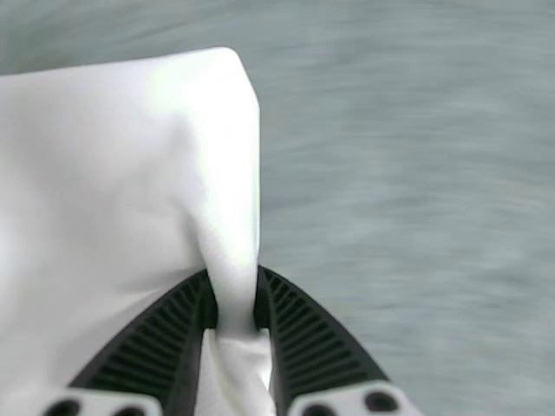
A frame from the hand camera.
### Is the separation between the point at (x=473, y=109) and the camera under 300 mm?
Yes

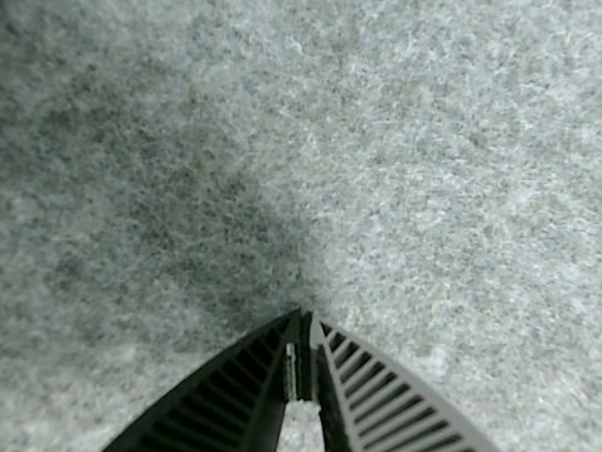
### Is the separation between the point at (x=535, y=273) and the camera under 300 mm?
Yes

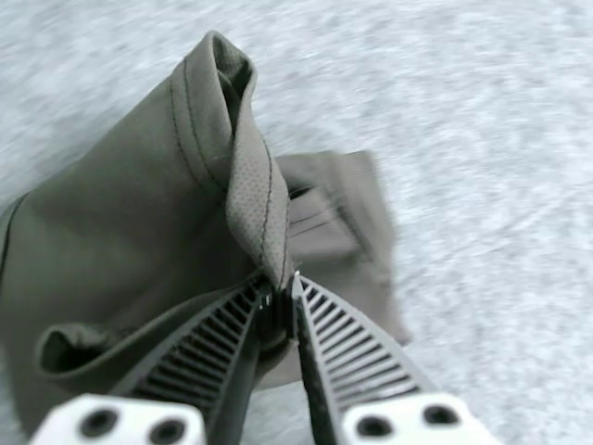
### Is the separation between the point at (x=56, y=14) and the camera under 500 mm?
Yes

